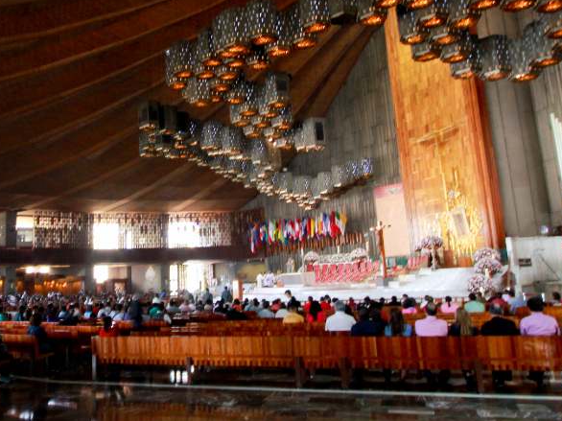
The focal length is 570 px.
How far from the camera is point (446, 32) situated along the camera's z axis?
10.7 m

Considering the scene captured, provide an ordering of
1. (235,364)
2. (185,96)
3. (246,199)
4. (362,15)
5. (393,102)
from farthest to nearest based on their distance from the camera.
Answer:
(246,199) → (393,102) → (185,96) → (362,15) → (235,364)

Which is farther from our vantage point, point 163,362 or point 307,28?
point 307,28

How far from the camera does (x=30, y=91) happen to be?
15201 millimetres

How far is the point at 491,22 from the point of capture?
16.2 m

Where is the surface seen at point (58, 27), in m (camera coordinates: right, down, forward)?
(-4.71, -3.89, 11.68)

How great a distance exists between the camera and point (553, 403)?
5620 mm

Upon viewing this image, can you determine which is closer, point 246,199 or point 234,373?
point 234,373

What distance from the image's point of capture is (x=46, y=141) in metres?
19.5

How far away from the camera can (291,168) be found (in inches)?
1156

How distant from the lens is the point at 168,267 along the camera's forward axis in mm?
33689

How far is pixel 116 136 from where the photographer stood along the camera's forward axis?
2017cm

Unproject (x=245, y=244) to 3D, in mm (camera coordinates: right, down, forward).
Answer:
(-2017, 1814, 31632)

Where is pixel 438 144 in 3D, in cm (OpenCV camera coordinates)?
(489, -208, 1778)

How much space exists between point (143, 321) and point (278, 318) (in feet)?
8.73

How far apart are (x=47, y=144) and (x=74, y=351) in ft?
39.3

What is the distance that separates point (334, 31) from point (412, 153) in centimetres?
539

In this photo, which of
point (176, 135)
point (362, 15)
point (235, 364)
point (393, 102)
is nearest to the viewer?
point (235, 364)

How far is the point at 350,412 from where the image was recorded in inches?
217

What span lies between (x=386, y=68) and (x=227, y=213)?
13.5 metres

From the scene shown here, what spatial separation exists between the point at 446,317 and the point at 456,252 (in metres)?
7.99

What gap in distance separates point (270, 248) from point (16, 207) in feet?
41.6

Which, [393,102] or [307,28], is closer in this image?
[307,28]
